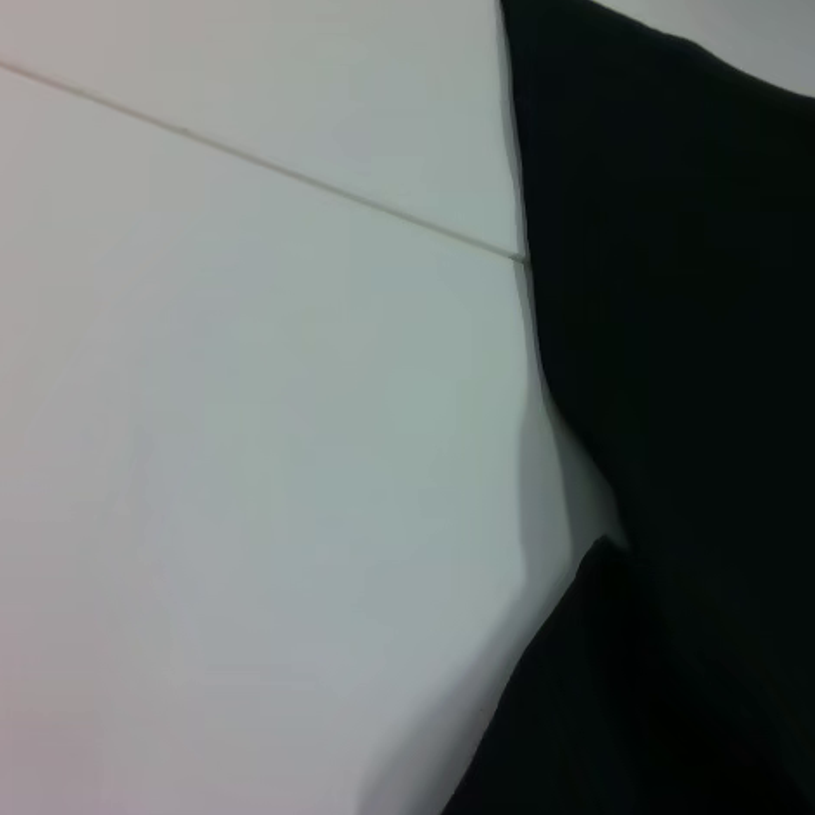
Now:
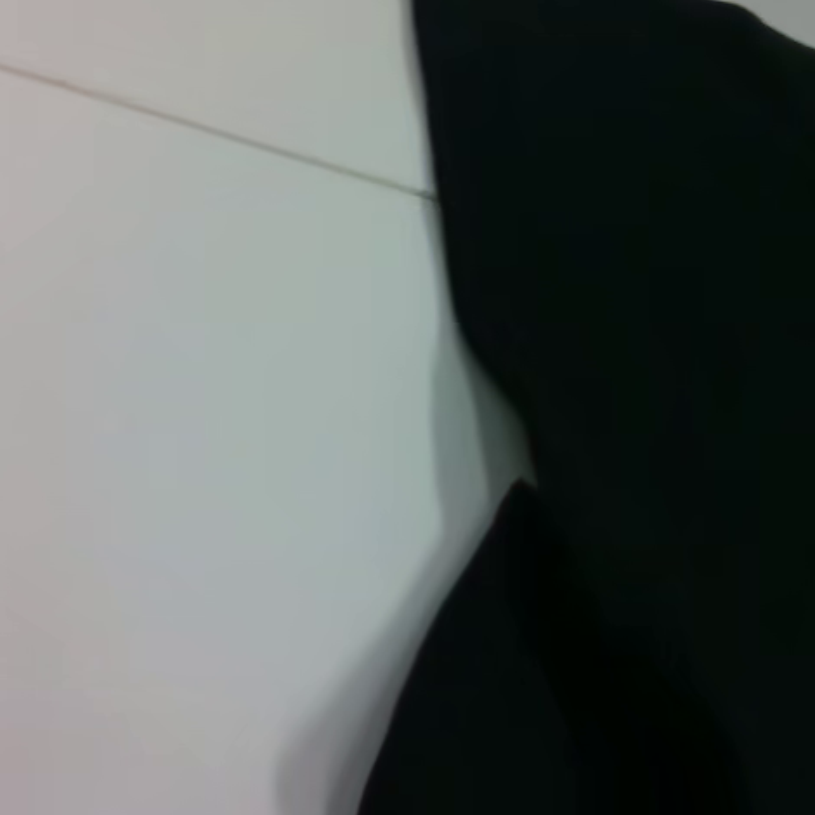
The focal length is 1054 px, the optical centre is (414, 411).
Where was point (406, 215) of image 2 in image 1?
[499, 276]
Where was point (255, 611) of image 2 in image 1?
[344, 639]
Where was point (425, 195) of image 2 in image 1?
[518, 258]
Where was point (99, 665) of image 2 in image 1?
[196, 675]
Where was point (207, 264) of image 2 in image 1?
[311, 307]
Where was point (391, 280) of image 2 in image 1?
[482, 335]
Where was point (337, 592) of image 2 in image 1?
[422, 628]
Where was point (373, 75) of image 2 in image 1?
[473, 144]
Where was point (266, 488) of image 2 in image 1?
[358, 522]
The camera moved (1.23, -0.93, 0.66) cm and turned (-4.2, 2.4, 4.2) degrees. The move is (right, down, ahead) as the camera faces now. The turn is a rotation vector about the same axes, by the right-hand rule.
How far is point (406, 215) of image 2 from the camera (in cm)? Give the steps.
Same point in image 1: (499, 276)
Lens distortion: small
With the camera's turn undone = (499, 276) rotated by (4.2, -2.4, -4.2) degrees = (442, 193)
Disparity in x = 442 − 406 = 36 px
Pixels from centre = 442 − 414 = 28 px
Depth = (focal length × move right − pixels from centre × move ahead) / disparity = (1054 × 1.23 − 28 × 0.66) / 36 = (1296.42 − 18.48) / 36 = 1277.94 / 36 = 35.5 cm
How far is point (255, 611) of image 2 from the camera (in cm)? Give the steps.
Same point in image 1: (344, 639)
Lens distortion: small
With the camera's turn undone = (344, 639) rotated by (4.2, -2.4, -4.2) degrees = (315, 566)
Disparity in x = 315 − 255 = 60 px
Pixels from centre = 315 − 414 = -99 px
Depth = (focal length × move right − pixels from centre × move ahead) / disparity = (1054 × 1.23 − (-99) × 0.66) / 60 = (1296.42 − (-65.34)) / 60 = 1361.76 / 60 = 22.7 cm
